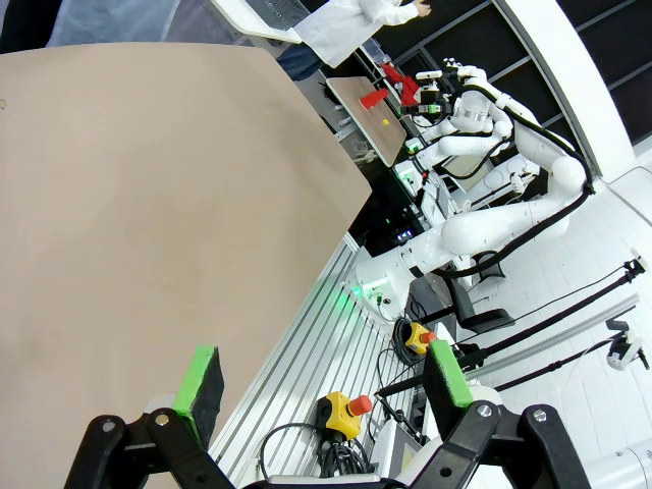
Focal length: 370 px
Operator: Which one is closer up, the spot at pixel (585, 247) or the spot at pixel (371, 341)?
Robot: The spot at pixel (371, 341) is nearer.
Operator: Range to the spot at pixel (337, 306) (feet)?
Robot: 3 feet from the camera.
Operator: Tell me how much more distant the spot at pixel (473, 49) is than the spot at pixel (292, 470). Answer in feet.
Robot: 10 feet.
